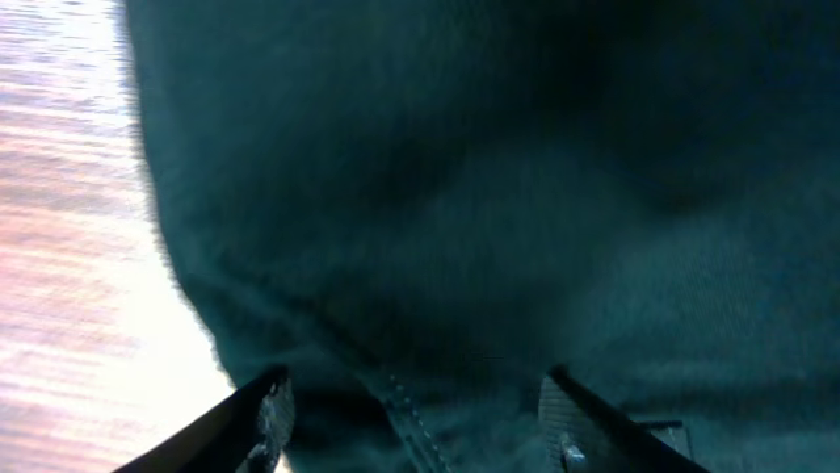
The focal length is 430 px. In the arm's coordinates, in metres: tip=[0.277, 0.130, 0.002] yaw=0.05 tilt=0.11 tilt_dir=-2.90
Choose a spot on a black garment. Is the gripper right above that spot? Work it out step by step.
Black garment: pixel (499, 197)
Where the gripper would land: (422, 344)
Error right in the image ≈ 0.015 m
Error up in the image ≈ 0.040 m
Image right, in the arm's axes = (cos(yaw), sin(yaw)) = (cos(0.05), sin(0.05)) = (0.999, 0.050)
Image up, in the arm's axes = (-sin(yaw), cos(yaw)) = (-0.050, 0.999)
Move = error right × image right + error up × image up = 0.015 × (0.999, 0.050) + 0.040 × (-0.050, 0.999) = (0.013, 0.041) m
New position = tip + move = (0.277, 0.130) + (0.013, 0.041) = (0.290, 0.171) m
Length of the move = √(0.013² + 0.041²) = 0.043 m
Lined up (within 0.02 m)? 0.043 ≥ 0.02, so no
